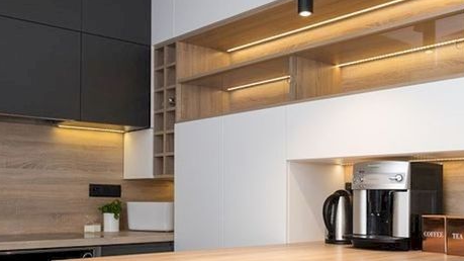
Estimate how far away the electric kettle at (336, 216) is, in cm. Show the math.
Opposite edges: (338, 189), (337, 244)
Real span ≈ 25.1 cm
Span in pixels = √((338 − 337)² + (244 − 189)²) = 55 px
Focal length ≈ 620 px
Depth = focal length × real span ÷ span in pixels = 620 × 25.1 ÷ 55 = 282.9 cm
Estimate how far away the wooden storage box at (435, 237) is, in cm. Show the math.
Opposite edges: (433, 214), (433, 253)
Real span ≈ 15.3 cm
Span in pixels = 253 − 214 = 39 px
Depth = focal length × real span ÷ span in pixels = 620 × 15.3 ÷ 39 = 243.2 cm
